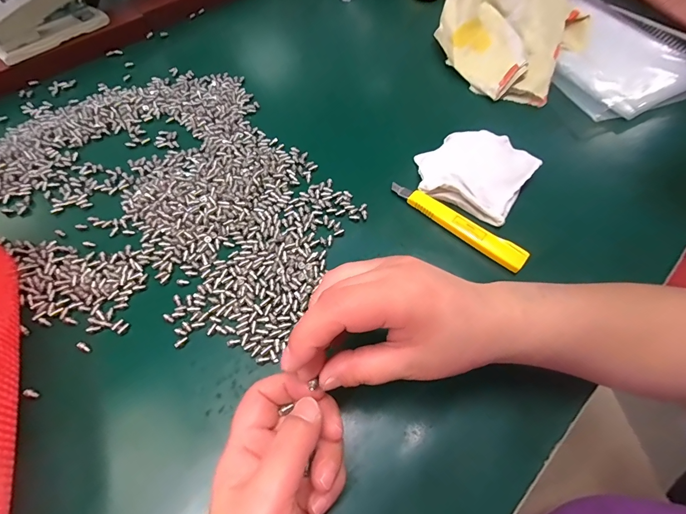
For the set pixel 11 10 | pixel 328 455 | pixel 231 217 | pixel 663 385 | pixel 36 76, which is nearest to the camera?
pixel 328 455

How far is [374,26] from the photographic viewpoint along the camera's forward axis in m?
0.625

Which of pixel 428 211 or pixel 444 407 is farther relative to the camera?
pixel 428 211

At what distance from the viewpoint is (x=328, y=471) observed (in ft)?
0.650

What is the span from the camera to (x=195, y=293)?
0.294 m

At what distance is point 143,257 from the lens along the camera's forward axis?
12.07 inches

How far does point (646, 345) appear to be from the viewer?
25.5 centimetres

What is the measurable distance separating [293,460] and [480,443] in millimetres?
146

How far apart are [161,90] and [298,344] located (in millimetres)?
375

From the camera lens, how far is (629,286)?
0.280 m

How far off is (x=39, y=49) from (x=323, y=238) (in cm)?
40.2

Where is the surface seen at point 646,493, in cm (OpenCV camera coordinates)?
(36.8, 28.7, 46.5)

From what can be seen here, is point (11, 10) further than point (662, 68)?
No

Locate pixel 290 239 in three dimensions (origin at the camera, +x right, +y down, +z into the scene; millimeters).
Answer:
(-47, -16, 319)

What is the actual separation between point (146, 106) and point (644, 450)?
72.0cm

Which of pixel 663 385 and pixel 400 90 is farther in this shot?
pixel 400 90

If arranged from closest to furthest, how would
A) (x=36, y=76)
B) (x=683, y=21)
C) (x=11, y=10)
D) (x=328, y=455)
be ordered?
(x=328, y=455) → (x=11, y=10) → (x=36, y=76) → (x=683, y=21)

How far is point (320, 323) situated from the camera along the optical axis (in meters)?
0.179

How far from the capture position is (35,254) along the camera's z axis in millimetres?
302

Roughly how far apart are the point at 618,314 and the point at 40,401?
0.411 metres

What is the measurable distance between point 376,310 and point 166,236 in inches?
8.79

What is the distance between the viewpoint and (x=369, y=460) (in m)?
0.249

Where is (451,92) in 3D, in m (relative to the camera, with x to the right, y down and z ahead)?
(0.181, -0.277, 0.611)
